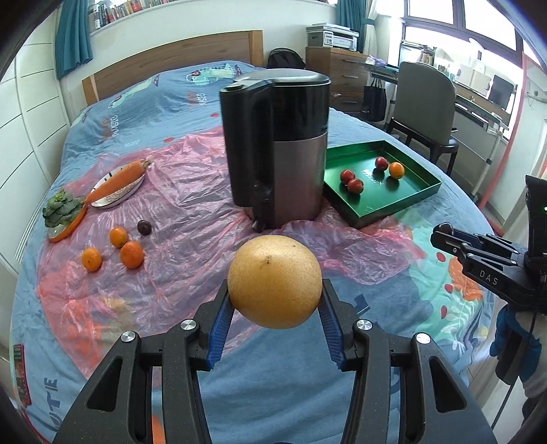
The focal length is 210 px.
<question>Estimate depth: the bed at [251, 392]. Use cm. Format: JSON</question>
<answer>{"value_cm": 18.0}</answer>
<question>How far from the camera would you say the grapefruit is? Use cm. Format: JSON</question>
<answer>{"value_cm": 9.1}</answer>
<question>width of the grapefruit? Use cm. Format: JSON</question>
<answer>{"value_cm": 4.7}</answer>
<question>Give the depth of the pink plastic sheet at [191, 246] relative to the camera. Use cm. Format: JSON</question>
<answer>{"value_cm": 31.5}</answer>
